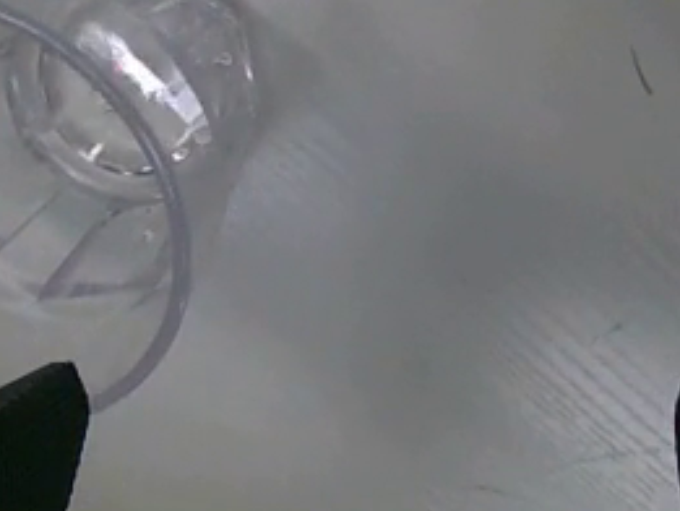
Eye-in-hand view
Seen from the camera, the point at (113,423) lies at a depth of 307 millimeters.
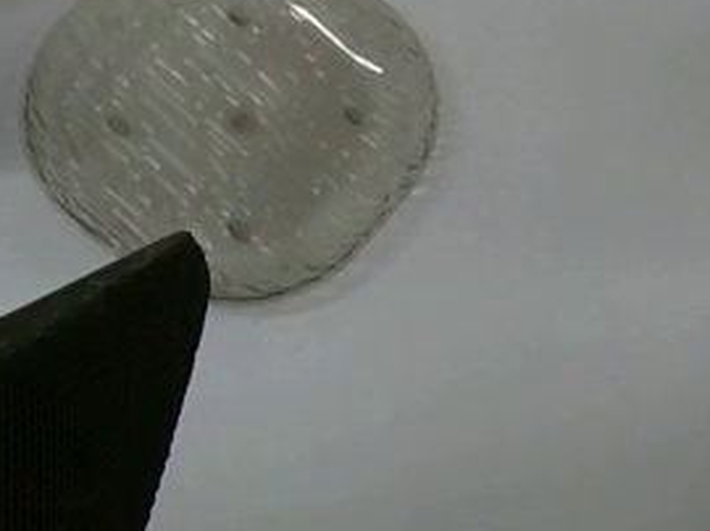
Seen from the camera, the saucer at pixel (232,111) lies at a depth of 419 millimeters.
